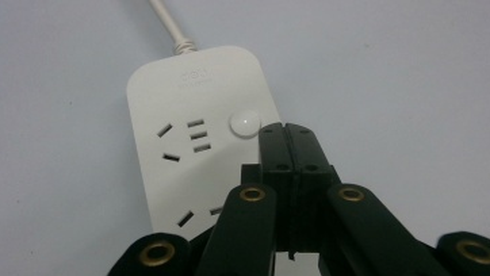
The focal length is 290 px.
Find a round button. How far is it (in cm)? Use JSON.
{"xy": [245, 118], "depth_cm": 13.7}
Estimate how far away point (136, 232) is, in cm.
14.8
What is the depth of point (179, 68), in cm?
14.5
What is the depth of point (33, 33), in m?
0.184
